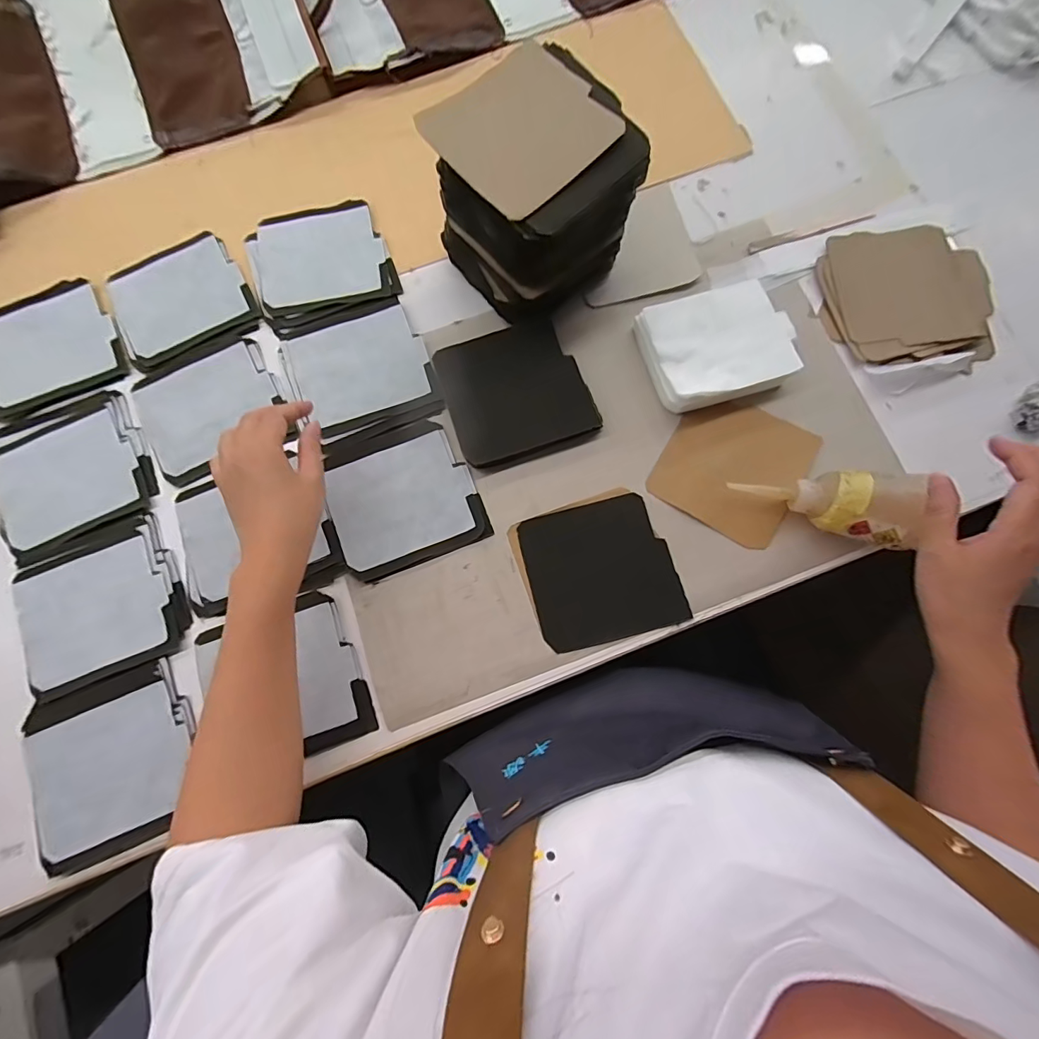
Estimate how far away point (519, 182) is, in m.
0.35
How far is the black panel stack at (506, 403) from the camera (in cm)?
46.6
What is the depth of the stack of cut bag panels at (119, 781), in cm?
39.9
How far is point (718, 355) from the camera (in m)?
0.45
